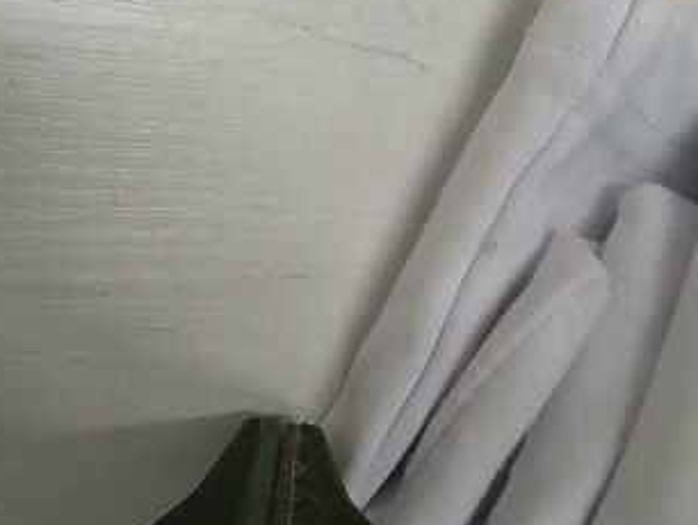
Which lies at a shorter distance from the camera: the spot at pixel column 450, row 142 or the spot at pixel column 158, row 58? The spot at pixel column 158, row 58.
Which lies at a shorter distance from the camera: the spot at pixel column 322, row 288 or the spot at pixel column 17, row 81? The spot at pixel column 17, row 81.
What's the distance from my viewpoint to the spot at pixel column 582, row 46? 0.143 metres.
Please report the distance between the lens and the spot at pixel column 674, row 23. 0.148 metres.
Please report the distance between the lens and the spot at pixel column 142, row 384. 0.135 metres.
